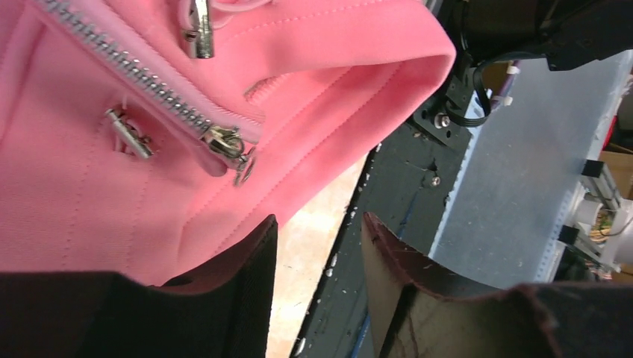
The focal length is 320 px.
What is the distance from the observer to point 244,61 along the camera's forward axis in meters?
0.129

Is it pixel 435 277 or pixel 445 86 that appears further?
pixel 445 86

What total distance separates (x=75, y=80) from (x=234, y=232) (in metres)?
0.095

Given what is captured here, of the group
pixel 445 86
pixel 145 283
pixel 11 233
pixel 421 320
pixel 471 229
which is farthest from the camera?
pixel 471 229

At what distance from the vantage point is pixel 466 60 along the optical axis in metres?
0.256

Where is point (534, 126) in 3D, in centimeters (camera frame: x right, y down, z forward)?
(26.5, -6.6, 39.9)

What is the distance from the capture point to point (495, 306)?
0.043 m

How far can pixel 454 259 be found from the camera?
1.129ft

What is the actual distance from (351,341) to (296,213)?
13.6 centimetres

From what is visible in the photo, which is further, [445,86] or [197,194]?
[445,86]

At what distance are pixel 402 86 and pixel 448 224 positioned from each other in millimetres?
197

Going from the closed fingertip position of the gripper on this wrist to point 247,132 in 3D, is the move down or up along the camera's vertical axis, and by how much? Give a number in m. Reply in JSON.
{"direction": "up", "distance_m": 0.036}

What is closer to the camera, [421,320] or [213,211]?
[421,320]

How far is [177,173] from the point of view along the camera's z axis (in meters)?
0.142

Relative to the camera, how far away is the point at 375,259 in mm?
113

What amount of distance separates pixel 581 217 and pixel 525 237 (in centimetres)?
28.4

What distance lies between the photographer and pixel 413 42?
5.23 inches

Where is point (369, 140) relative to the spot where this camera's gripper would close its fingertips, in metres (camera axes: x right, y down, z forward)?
(0.027, -0.041, 0.035)

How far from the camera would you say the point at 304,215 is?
0.698 feet

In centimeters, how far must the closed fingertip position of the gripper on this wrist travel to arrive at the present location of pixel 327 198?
7.2

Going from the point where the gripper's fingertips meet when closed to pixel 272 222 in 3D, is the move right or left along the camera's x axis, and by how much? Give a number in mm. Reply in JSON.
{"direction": "left", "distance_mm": 21}

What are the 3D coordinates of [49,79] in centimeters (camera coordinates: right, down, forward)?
(-9.1, -3.3, 10.7)

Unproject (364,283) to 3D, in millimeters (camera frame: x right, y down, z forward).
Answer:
(35, 85, 263)

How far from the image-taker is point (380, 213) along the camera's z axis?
25.6 cm

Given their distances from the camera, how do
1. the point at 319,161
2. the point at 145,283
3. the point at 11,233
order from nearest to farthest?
the point at 11,233
the point at 145,283
the point at 319,161

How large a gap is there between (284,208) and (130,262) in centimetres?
8.0

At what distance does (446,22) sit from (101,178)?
0.250 meters
